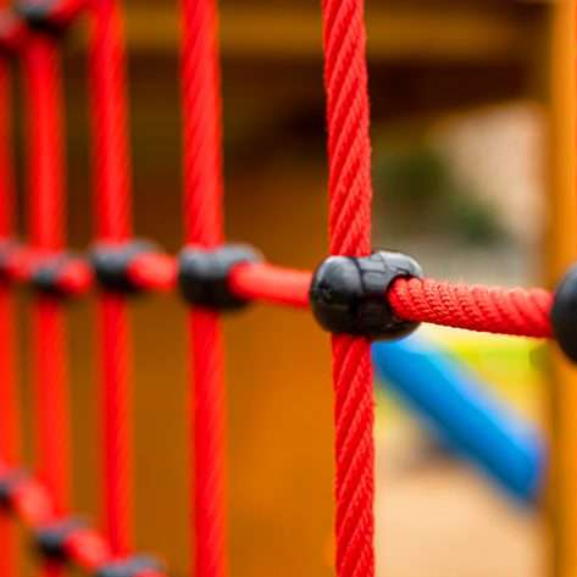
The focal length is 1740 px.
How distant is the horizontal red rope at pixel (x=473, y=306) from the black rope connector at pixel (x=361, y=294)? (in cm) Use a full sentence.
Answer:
The horizontal red rope at pixel (x=473, y=306) lies at a distance from the black rope connector at pixel (x=361, y=294) of about 5.5 cm.
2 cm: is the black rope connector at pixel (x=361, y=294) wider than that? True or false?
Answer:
True.
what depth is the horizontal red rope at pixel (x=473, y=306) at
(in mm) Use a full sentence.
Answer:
The camera is separated from the horizontal red rope at pixel (x=473, y=306) by 607 mm.
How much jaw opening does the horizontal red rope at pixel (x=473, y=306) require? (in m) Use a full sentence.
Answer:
The horizontal red rope at pixel (x=473, y=306) is roughly 0.016 m across.
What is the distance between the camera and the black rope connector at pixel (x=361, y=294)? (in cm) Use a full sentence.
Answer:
The estimated depth of the black rope connector at pixel (x=361, y=294) from the camera is 64.6 cm.
